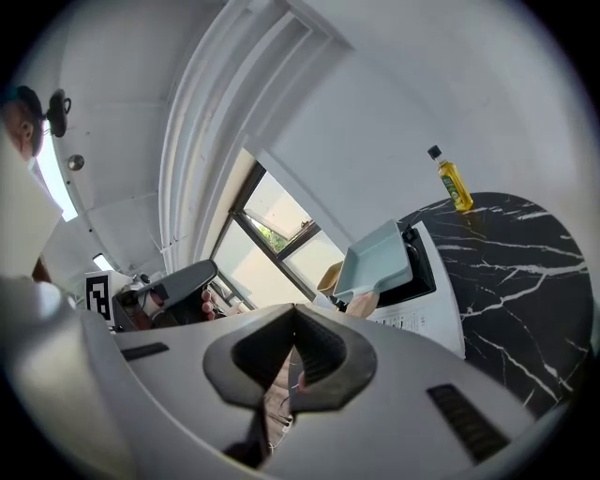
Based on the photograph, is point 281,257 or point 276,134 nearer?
point 276,134

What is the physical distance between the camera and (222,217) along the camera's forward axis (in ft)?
5.863

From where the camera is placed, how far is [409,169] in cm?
65.6

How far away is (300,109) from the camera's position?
0.743 m

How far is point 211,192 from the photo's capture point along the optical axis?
1.392m

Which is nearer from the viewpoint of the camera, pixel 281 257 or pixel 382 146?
pixel 382 146

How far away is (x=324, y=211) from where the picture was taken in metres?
0.996

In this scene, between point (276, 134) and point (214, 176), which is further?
point (214, 176)

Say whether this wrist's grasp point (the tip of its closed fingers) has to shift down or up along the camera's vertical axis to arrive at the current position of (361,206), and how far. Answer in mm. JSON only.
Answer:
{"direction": "up", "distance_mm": 260}

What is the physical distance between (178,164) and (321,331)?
144.1 cm

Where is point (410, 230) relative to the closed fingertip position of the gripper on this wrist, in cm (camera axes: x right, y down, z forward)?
(29.7, -7.3, 20.8)

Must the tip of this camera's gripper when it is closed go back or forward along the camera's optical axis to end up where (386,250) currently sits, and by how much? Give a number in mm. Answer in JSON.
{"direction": "forward", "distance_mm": 197}

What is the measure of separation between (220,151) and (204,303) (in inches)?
56.10

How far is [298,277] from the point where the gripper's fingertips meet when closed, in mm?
1868

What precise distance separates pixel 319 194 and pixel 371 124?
0.561m

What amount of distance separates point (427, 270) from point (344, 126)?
34.93 inches

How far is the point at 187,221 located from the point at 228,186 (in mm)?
847

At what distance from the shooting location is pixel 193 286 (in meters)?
0.145

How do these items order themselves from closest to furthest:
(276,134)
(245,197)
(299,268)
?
(276,134)
(245,197)
(299,268)

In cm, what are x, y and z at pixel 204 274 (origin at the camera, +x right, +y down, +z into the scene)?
(-12.0, 4.7, 15.9)

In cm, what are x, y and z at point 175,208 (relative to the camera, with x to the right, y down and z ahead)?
(-132.1, -31.3, 122.6)

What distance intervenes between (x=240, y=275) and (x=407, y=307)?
9.077 feet

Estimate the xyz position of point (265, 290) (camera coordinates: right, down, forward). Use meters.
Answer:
(-0.593, 0.941, 2.421)

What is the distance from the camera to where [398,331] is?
6.1cm

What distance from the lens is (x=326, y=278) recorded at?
2.169 ft

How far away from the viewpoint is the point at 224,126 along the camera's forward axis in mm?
904

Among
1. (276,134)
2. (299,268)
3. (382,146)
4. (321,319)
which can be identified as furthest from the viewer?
(299,268)
